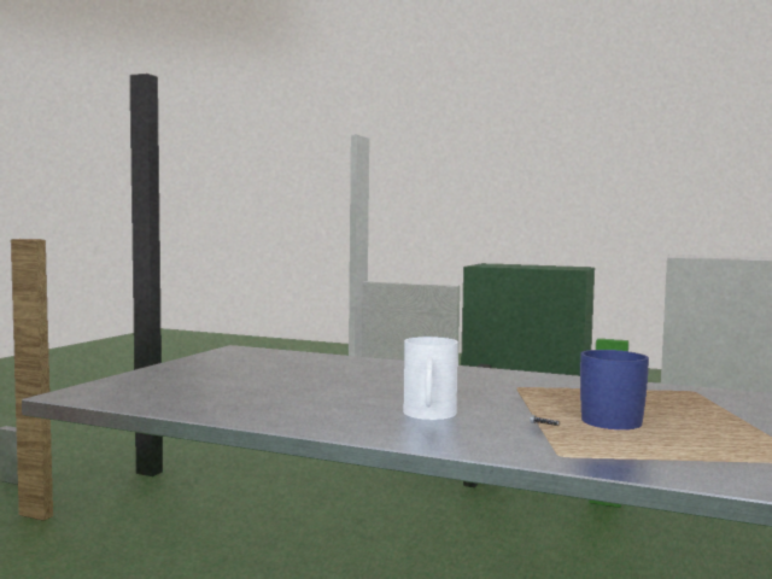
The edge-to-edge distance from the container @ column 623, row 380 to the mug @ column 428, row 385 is 0.182 m.
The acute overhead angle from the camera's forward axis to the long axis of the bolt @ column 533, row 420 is 55 deg.
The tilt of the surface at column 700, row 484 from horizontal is 0 deg.
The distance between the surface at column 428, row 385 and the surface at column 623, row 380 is 0.273 m.
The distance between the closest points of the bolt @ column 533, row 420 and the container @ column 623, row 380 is 0.047 m.
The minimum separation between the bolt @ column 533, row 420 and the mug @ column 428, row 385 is 0.115 m.
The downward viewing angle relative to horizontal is 5 deg.
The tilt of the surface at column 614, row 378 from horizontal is 89 deg.
